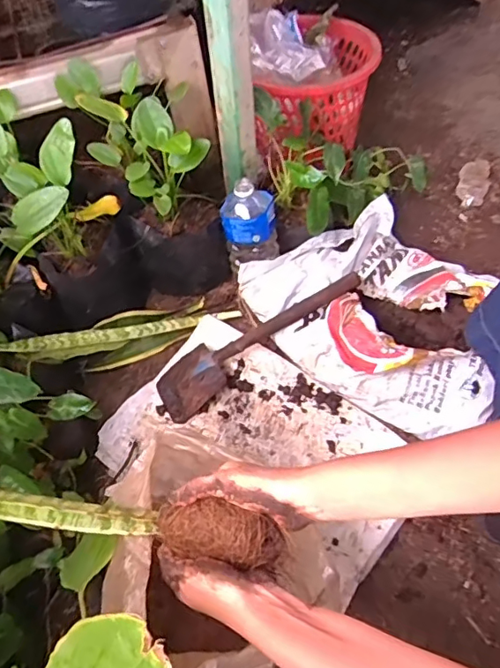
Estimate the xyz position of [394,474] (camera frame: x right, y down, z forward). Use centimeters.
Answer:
(11.8, 11.4, 43.1)

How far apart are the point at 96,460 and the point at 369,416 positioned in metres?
0.440

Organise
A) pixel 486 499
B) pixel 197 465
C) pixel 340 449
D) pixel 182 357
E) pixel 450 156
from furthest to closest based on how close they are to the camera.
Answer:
pixel 450 156, pixel 182 357, pixel 340 449, pixel 197 465, pixel 486 499

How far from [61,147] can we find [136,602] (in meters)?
0.640

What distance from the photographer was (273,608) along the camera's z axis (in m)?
0.406

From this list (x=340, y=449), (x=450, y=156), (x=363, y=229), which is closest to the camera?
(x=340, y=449)

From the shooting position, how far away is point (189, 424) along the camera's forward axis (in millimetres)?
859

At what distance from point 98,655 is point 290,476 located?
0.625ft

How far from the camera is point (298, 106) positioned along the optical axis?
0.965 metres

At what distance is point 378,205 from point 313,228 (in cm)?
20.8

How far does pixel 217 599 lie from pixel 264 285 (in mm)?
593

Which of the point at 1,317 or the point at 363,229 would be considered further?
the point at 363,229

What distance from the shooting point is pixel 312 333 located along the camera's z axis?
2.847 ft

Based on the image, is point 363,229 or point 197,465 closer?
point 197,465

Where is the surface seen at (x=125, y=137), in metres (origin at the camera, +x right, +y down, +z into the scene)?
(-0.221, -0.350, 0.948)

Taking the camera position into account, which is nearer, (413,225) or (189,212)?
(189,212)

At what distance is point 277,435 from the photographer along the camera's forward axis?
2.732 feet

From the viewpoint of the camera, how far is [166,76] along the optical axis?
98.1cm

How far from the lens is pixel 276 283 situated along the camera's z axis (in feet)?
3.036

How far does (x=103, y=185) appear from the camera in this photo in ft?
3.324

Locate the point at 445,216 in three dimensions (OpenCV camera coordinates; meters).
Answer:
(0.410, -0.246, 1.114)

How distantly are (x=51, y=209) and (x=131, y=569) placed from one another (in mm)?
531

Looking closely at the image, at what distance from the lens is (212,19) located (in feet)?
2.533
